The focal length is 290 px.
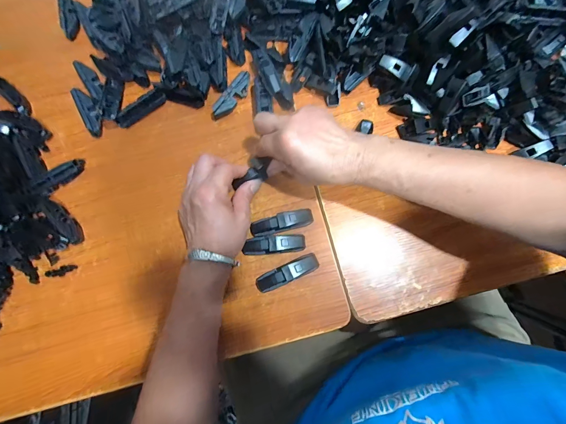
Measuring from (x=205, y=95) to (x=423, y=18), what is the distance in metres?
0.284

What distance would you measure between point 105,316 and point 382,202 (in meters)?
0.364

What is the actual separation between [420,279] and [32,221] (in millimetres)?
481

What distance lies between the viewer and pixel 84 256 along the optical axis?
1.218ft

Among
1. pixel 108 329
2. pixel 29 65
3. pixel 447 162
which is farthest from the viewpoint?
pixel 29 65

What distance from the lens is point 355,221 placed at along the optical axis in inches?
13.99

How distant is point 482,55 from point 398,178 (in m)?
0.221

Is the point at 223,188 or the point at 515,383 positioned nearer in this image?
the point at 515,383

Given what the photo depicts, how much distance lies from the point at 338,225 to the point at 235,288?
14.7cm

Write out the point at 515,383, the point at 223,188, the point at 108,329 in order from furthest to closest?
the point at 108,329 → the point at 223,188 → the point at 515,383

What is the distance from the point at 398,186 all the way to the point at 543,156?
0.238m

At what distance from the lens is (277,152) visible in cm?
29.5

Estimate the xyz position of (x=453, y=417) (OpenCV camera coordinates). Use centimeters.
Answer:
(12.5, 15.1, 20.8)

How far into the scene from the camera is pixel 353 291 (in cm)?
34.0

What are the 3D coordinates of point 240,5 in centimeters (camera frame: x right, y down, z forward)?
(-5.7, -27.9, 38.7)

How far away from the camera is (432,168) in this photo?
0.261m

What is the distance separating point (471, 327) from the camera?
41.7cm

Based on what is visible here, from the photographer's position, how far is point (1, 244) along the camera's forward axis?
35.1 cm

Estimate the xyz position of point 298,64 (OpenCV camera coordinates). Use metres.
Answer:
(0.022, -0.199, 0.384)

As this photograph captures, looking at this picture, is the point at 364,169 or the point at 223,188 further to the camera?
the point at 223,188

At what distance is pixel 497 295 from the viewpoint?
0.449 m

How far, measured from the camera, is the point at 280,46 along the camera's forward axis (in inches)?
16.01

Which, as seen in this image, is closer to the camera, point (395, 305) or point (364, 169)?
point (364, 169)
